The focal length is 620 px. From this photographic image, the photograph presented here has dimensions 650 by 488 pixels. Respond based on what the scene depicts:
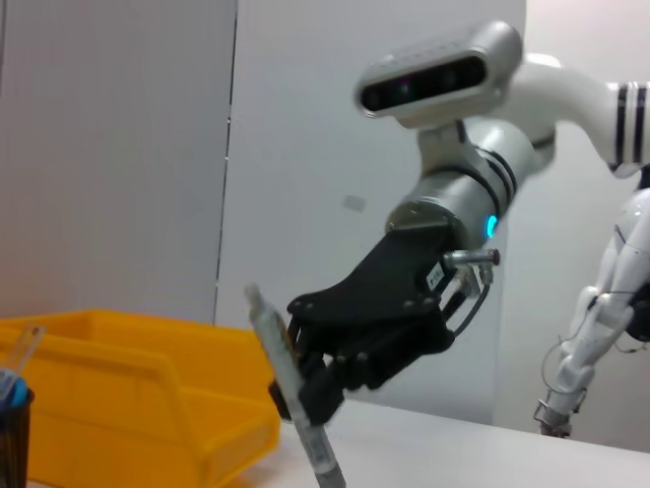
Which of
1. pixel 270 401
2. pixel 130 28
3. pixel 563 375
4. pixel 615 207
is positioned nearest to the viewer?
pixel 270 401

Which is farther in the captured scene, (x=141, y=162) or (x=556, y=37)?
(x=556, y=37)

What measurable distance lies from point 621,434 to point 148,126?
6.799ft

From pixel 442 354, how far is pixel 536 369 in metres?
1.680

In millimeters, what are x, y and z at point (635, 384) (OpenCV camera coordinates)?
(1093, 479, 2156)

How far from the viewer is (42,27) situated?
567 millimetres

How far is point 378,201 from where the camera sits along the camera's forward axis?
2.780ft

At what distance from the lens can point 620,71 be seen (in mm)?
2261

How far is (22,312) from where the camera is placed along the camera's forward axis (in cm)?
57.5

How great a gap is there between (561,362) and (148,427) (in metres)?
1.637

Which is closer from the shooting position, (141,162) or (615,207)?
(141,162)

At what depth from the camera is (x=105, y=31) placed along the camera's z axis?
0.645 meters

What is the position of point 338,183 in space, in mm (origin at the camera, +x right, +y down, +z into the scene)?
(29, -88, 864)

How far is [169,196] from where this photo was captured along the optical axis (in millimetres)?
780

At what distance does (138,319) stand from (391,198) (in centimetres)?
38.7

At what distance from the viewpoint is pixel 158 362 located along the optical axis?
1.435 ft

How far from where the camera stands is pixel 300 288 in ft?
2.881

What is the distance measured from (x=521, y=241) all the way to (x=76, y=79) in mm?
2018

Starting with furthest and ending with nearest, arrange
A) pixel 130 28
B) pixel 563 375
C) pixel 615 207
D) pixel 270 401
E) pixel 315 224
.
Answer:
pixel 615 207
pixel 563 375
pixel 315 224
pixel 130 28
pixel 270 401

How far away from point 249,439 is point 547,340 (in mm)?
2061

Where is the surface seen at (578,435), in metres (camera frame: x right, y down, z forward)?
(0.911, 0.665, 2.189)

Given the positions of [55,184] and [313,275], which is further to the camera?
[313,275]

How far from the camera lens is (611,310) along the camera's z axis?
5.675 ft
